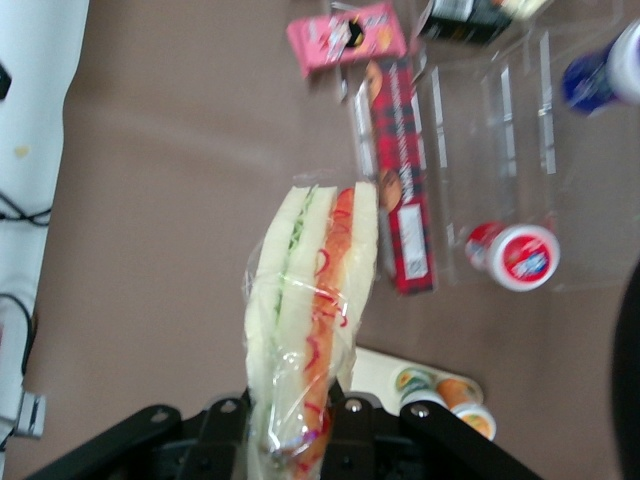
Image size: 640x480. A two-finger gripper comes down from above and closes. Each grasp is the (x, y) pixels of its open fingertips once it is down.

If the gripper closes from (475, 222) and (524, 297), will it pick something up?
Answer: Yes

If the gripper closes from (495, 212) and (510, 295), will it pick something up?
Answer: Yes

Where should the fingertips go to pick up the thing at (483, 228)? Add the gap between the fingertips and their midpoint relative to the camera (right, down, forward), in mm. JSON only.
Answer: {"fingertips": [[493, 291], [531, 213]], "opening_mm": 80, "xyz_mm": [177, 12, 362]}

